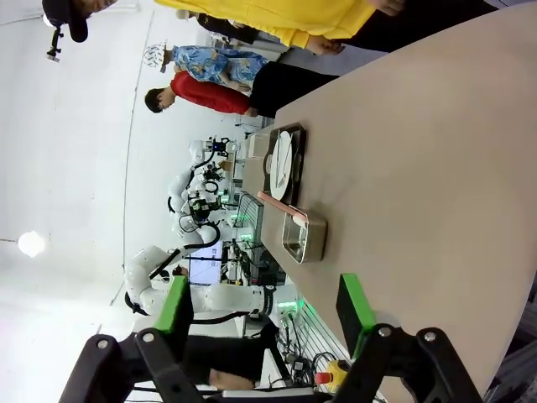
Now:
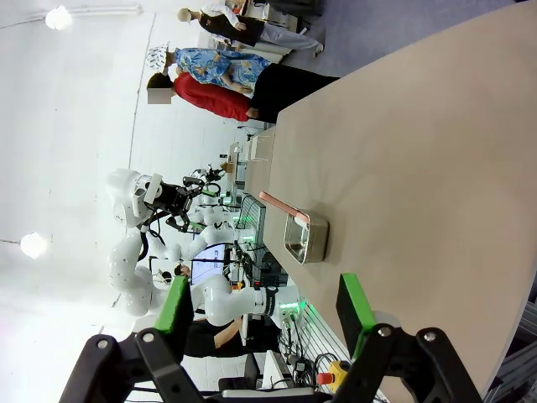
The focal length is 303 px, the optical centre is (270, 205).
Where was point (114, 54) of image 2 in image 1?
[112, 53]
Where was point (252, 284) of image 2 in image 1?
[249, 282]
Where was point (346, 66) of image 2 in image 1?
[345, 65]
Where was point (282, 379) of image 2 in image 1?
[280, 377]
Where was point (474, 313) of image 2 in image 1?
[473, 313]
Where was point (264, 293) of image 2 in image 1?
[262, 292]
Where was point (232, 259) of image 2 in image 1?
[229, 258]
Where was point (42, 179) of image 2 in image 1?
[40, 177]
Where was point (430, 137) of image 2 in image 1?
[429, 137]
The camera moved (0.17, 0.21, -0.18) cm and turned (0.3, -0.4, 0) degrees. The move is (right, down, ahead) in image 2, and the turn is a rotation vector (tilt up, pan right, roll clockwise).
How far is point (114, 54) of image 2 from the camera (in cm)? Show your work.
Match in image 1: (112, 53)
Lens distortion: too large to triangulate
Estimated depth ≈ 364.4 cm
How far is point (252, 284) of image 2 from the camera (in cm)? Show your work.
Match in image 1: (249, 282)
Lens distortion: small
Without the rotation = (249, 282) rotated by (-0.3, 0.4, 0) degrees = (251, 284)
Shift in x = 251 − 252 = -1 px, too small to triangulate
Estimated depth ≈ 231.4 cm
